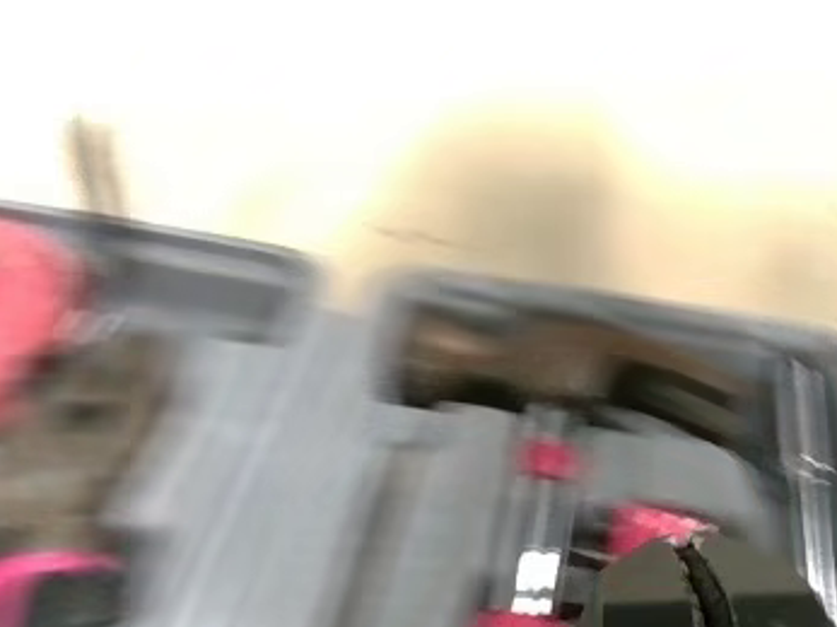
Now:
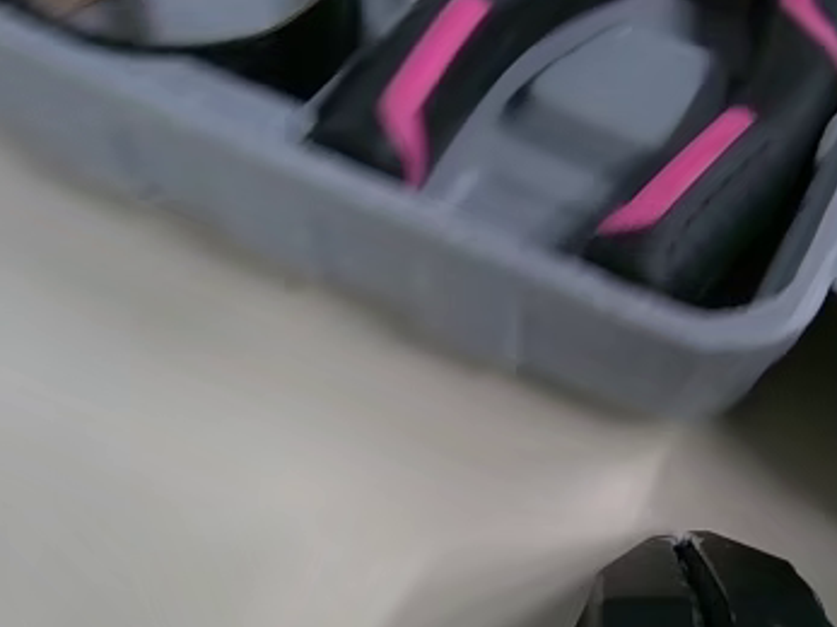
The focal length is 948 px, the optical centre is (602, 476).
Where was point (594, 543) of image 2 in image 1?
out of view
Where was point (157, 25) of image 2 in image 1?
out of view
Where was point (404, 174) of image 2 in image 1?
out of view
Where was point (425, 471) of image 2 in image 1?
out of view
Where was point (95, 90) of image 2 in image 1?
out of view
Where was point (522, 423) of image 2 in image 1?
out of view
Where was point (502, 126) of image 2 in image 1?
out of view
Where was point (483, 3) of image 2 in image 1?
out of view
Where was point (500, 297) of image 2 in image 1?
out of view
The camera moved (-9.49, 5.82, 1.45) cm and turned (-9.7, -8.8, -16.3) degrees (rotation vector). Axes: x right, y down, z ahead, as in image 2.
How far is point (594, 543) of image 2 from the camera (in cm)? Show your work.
Same point in image 1: out of view, so can't triangulate
Depth by eye ≈ 9.9 cm
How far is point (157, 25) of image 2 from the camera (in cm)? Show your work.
Same point in image 1: out of view, so can't triangulate
Depth by eye ≈ 11.2 cm
